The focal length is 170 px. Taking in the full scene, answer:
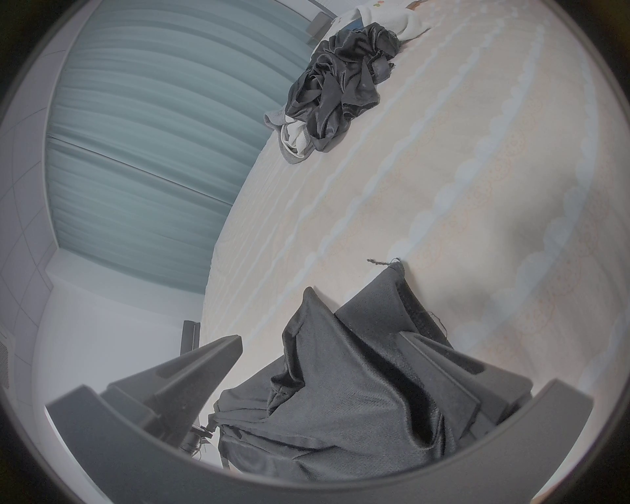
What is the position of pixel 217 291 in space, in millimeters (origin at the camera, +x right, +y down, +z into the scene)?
(-450, 180, 705)

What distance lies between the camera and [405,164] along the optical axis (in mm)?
141

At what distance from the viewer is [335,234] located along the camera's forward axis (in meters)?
0.194

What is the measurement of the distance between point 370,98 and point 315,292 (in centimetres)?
29.5

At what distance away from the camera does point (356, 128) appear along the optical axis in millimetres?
222

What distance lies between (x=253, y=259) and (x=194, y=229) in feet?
5.207

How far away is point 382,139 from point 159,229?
2.068m

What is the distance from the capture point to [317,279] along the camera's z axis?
19.6 centimetres

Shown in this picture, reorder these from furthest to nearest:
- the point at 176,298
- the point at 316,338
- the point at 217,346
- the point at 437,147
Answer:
1. the point at 176,298
2. the point at 316,338
3. the point at 437,147
4. the point at 217,346

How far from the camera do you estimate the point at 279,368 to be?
0.195m

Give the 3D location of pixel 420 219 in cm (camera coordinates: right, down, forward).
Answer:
(8.3, -2.6, 12.0)

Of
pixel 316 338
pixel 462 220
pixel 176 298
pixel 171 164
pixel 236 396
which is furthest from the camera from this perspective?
pixel 176 298

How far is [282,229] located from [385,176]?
0.207 metres

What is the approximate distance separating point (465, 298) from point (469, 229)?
45 mm

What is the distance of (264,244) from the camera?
1.199 feet

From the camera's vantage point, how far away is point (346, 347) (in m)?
0.132

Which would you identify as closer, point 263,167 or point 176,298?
point 263,167

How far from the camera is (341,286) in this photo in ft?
0.540

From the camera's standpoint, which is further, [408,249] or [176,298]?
[176,298]

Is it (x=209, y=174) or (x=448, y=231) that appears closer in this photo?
(x=448, y=231)

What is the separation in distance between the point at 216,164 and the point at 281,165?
3.737ft

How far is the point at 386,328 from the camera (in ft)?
0.344

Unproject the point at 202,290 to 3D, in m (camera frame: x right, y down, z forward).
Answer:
(-1.632, 0.562, 2.156)
